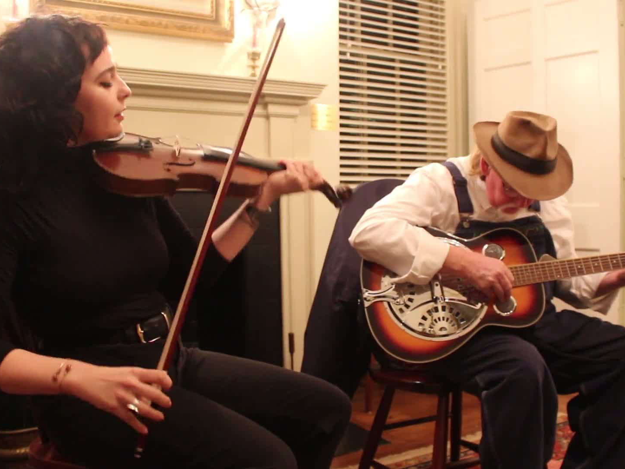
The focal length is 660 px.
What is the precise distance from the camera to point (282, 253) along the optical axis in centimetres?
281

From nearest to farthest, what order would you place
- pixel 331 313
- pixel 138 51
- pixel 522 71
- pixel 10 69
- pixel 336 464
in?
1. pixel 10 69
2. pixel 331 313
3. pixel 336 464
4. pixel 138 51
5. pixel 522 71

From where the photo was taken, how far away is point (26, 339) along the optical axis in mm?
1074

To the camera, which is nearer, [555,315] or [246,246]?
[555,315]

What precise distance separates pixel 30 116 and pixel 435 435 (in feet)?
3.90

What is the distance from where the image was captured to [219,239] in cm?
132

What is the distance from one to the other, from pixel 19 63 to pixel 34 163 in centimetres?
17

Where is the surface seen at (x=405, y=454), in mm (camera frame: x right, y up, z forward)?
(314, -742, 2213)

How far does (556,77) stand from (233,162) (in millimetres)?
2409

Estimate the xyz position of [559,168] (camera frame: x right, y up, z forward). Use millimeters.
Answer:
(660, 177, 1745)

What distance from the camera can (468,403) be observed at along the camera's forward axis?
283 cm

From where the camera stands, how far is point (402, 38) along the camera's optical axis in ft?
11.6

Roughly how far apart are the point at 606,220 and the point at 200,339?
1852 millimetres

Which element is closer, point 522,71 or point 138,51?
point 138,51

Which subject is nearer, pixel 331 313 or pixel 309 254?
pixel 331 313

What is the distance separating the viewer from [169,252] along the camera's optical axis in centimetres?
132

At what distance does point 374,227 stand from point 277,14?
5.18 ft

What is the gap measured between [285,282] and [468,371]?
4.54 ft

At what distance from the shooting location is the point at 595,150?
114 inches

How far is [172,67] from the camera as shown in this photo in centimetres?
264

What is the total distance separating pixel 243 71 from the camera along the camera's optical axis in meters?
2.79

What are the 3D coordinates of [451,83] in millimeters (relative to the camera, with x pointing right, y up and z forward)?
(761, 827, 3597)

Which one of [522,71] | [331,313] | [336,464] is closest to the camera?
[331,313]
